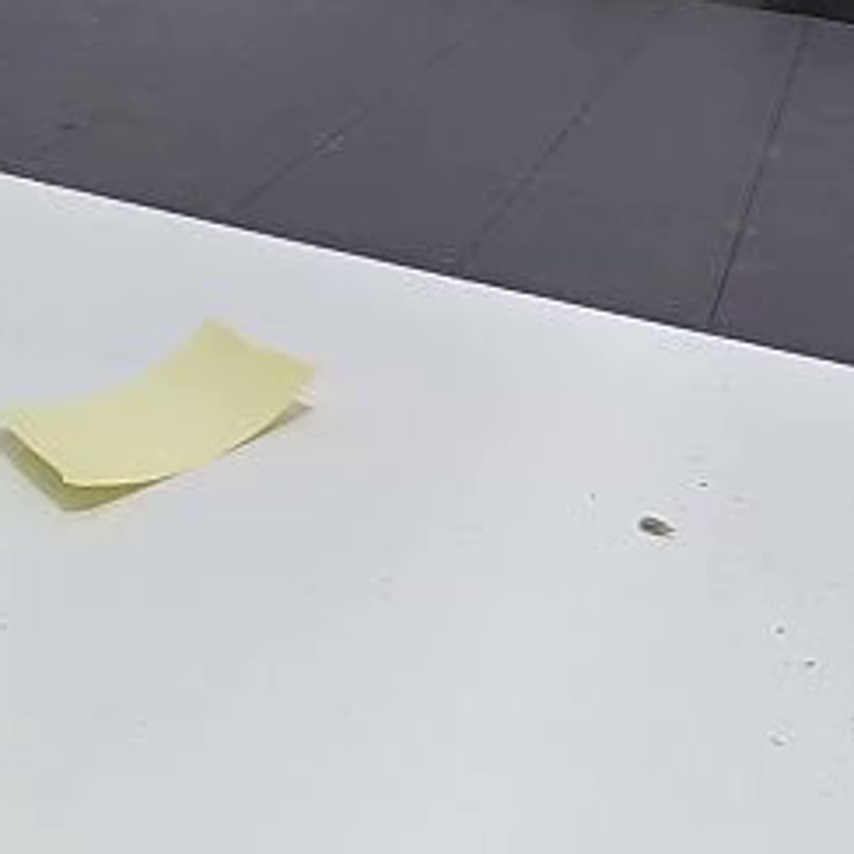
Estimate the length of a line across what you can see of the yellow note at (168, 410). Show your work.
Actual span ≈ 10.2 cm
Opposite edges: (29, 472), (292, 356)
Span in the image = √((292 - 29)² + (472 - 356)²) = 287 px
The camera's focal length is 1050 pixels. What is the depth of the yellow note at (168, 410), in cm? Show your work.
Distance = focal length · actual span / span in the image = 1050 · 10.2 / 287 = 37.3 cm
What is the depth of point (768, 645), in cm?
29.9
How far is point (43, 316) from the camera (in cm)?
41.2
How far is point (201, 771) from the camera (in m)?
0.251
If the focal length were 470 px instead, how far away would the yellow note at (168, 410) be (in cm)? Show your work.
Distance = focal length · actual span / span in the image = 470 · 10.2 / 287 = 16.7 cm
